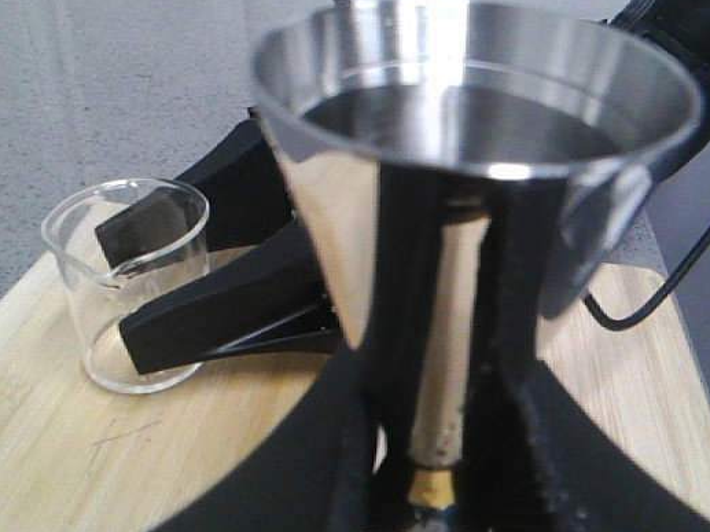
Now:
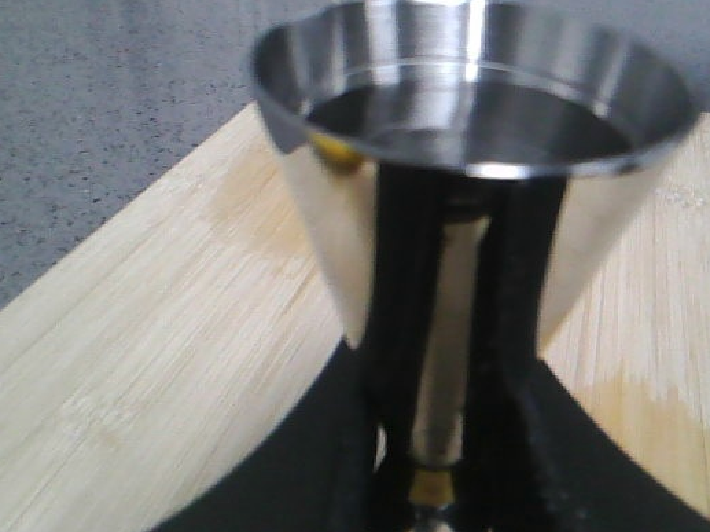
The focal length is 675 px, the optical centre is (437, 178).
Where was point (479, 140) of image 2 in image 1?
moved
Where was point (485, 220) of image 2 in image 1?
moved
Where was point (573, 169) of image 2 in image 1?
moved
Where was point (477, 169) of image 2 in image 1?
moved
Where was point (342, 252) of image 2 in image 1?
moved
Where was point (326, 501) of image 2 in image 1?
on the gripper
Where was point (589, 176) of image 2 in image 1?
moved
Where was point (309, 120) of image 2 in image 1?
moved
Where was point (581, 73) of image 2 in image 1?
moved
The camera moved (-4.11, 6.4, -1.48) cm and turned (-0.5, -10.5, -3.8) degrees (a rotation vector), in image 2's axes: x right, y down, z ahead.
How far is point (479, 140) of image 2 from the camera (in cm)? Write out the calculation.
Match in image 1: it moved, so can't triangulate
Depth ~ 11.0 cm
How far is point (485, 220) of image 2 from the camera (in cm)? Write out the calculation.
Match in image 1: it moved, so can't triangulate
Depth ~ 6.0 cm
